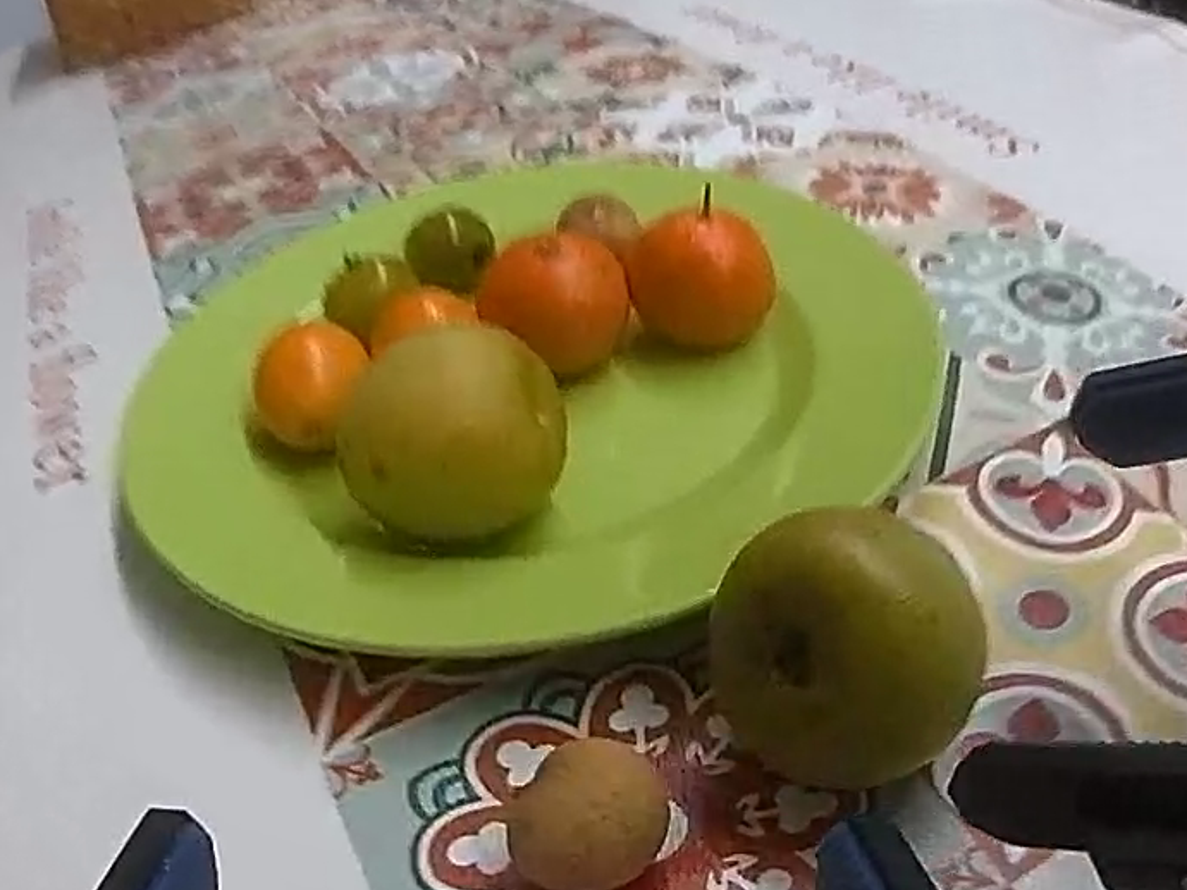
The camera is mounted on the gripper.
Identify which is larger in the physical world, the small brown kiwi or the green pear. The green pear
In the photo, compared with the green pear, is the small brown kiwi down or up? Down
